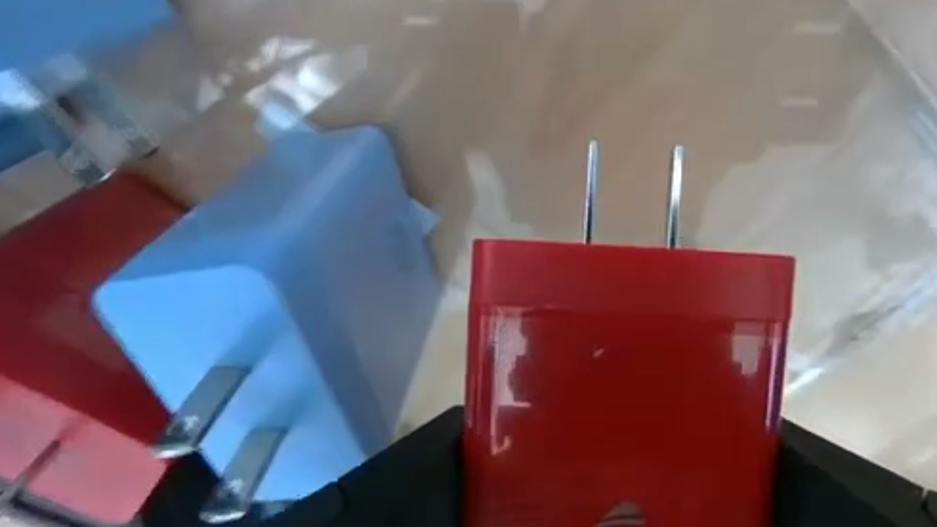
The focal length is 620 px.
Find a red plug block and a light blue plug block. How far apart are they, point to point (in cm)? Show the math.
Red plug block: at (621, 457), depth ~ 8.6 cm
Light blue plug block: at (287, 310), depth ~ 8.4 cm
Offset in the image plane ~ 5.0 cm
Depth offset = 8.6 - 8.4 = 0.2 cm
Straight-line distance = sqrt(offset in the image plane**2 + depth offset**2) = sqrt(5.0**2 + 0.2**2) = 5.0 cm
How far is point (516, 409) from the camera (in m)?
0.086
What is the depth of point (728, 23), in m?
0.110
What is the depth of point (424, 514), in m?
0.076
